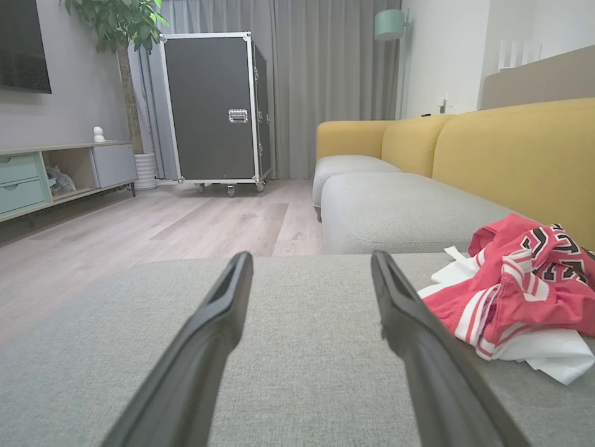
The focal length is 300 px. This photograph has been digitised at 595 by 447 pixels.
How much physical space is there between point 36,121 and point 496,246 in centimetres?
294.8

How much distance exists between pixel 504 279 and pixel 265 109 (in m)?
3.277

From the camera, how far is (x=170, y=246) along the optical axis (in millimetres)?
1647

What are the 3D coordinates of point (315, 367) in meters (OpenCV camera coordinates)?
(0.016, 0.128, 0.262)

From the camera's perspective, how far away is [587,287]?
26.8 cm

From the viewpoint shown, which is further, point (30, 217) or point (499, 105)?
point (30, 217)

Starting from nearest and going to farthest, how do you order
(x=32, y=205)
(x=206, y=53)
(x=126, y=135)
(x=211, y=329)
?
(x=211, y=329) < (x=32, y=205) < (x=206, y=53) < (x=126, y=135)

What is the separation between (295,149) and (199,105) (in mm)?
1438

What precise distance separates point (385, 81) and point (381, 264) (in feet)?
13.016

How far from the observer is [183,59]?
8.124ft

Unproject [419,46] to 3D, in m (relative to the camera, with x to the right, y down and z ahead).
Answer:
(1.133, -1.635, 2.791)

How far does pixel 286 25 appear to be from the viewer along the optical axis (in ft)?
11.211

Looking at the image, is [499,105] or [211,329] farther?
[499,105]

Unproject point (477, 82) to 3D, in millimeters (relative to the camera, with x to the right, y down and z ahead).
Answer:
(1084, -848, 1789)

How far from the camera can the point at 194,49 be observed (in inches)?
96.52

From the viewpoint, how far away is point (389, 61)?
3493 mm

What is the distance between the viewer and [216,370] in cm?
7.1

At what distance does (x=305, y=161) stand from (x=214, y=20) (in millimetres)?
1841

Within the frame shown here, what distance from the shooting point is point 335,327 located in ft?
1.022

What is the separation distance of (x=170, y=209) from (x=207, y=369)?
2.537m

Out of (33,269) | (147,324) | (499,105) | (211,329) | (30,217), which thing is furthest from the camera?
(30,217)

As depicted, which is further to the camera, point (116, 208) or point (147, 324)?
point (116, 208)

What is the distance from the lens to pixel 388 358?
0.267 meters
